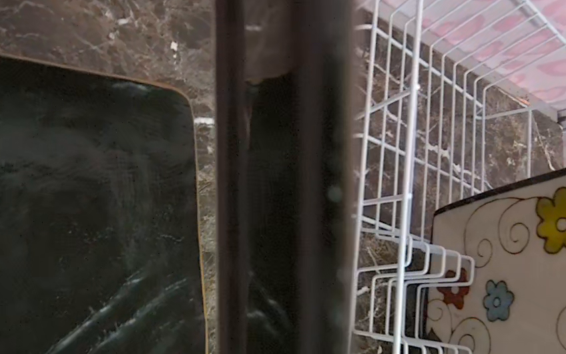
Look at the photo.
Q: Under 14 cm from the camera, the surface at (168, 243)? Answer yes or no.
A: no
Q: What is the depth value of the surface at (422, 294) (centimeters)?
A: About 49.2 cm from the camera.
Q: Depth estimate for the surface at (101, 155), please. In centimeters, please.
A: Looks like 29.5 cm.
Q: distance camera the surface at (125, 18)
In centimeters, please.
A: Roughly 33.5 cm from the viewpoint.
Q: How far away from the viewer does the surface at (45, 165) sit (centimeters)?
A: Close to 27.3 cm.
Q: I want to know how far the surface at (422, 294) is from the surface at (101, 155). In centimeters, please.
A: 36.3 cm
